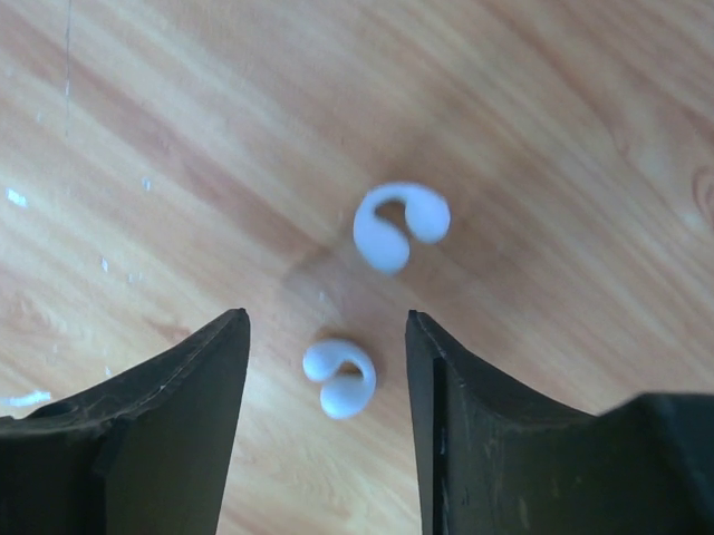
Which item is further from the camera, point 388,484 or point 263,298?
point 388,484

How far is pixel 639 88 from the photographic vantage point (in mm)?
120

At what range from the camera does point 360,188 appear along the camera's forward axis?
0.473 feet

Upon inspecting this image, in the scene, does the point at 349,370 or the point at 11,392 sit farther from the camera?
the point at 11,392

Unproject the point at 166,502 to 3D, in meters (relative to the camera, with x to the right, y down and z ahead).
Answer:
(-0.034, 0.042, 0.084)

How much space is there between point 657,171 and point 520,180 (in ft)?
0.113

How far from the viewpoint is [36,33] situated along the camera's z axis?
13.8 centimetres

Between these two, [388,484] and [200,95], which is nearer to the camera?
[200,95]

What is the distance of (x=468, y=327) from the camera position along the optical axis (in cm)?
16.0

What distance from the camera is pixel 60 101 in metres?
0.146

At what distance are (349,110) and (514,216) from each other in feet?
0.185

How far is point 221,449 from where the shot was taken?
0.388 feet

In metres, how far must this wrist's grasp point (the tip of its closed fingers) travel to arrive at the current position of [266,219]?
0.038

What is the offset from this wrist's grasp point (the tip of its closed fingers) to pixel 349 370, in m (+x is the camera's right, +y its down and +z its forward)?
(0.009, 0.020, 0.026)

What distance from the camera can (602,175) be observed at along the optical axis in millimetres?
131

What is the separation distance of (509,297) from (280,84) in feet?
0.309

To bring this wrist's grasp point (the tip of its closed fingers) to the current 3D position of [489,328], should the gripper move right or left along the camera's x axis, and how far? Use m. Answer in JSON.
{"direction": "right", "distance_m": 0.055}

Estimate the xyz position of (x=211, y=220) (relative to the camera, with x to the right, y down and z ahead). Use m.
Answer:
(-0.048, -0.016, 0.157)

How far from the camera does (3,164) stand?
161 mm

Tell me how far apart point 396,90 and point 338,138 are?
21 mm

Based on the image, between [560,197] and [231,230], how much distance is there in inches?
3.99

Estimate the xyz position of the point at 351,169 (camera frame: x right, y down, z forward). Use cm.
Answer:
(-0.2, -2.9, 14.2)

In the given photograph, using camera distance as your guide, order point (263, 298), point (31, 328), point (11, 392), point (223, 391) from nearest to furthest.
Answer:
point (223, 391) → point (263, 298) → point (31, 328) → point (11, 392)

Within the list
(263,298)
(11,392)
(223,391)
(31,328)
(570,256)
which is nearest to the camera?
(223,391)

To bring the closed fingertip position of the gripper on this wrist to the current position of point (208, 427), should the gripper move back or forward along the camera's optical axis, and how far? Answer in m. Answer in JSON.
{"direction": "back", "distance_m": 0.041}

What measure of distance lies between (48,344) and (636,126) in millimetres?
228

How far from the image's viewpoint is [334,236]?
15.3 cm
